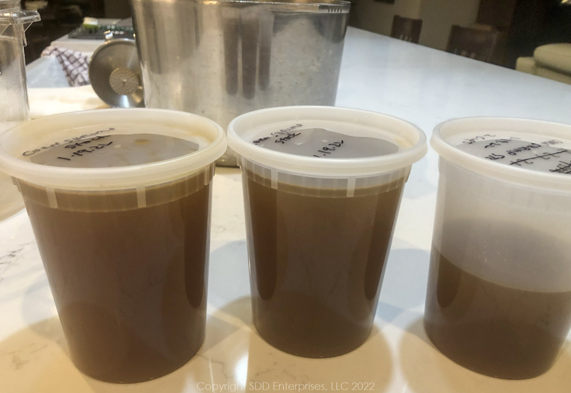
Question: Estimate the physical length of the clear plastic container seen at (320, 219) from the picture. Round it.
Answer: 15 cm

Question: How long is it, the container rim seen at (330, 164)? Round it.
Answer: 11 cm

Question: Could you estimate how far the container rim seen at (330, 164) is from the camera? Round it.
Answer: 30 cm

